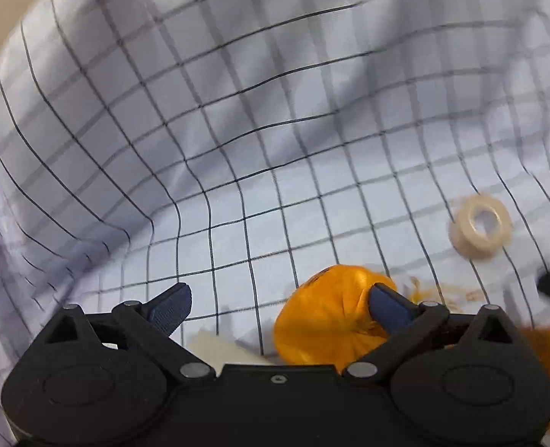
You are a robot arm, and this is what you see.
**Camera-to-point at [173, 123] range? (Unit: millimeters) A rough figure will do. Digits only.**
223

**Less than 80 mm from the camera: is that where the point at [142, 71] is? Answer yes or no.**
no

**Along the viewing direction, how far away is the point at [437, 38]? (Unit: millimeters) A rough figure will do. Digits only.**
162

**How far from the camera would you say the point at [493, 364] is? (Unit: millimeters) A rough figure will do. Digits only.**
48

